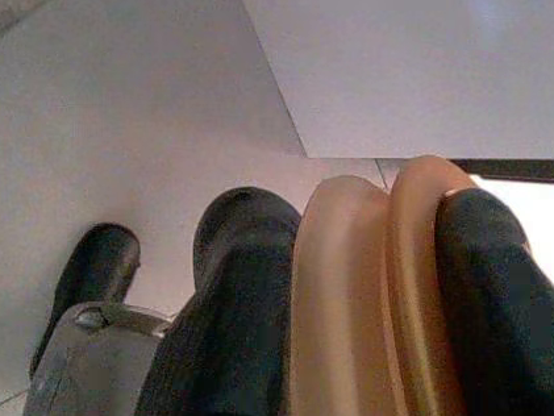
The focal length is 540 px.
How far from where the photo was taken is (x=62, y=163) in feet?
1.945

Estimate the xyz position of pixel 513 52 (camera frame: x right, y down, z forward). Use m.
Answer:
(0.121, -0.080, 0.260)

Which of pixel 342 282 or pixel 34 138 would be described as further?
pixel 34 138

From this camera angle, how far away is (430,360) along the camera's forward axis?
66 mm

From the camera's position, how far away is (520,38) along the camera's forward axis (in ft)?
0.825

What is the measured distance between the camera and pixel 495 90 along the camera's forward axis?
287 mm

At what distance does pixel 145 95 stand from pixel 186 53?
0.216 feet

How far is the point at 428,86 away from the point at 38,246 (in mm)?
451

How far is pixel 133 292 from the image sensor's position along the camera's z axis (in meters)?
0.623

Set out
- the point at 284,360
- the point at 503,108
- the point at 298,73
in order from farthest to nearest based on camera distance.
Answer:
the point at 298,73, the point at 503,108, the point at 284,360

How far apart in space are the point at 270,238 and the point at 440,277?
0.087 feet

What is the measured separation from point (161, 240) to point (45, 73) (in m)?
0.217

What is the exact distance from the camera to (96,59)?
0.591 metres

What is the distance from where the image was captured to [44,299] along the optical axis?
0.600 meters

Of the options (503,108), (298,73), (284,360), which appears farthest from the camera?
(298,73)

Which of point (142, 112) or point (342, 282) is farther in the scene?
point (142, 112)

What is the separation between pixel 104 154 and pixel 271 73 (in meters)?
0.210

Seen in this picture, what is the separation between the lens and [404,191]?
0.293 ft

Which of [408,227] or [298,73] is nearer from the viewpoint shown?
[408,227]

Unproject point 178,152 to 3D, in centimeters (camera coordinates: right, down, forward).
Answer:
(-11.1, -6.4, 61.6)

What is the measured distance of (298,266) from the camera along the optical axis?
0.078 m

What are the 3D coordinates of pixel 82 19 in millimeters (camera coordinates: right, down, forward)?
(-208, -203, 584)

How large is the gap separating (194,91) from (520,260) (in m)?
0.575
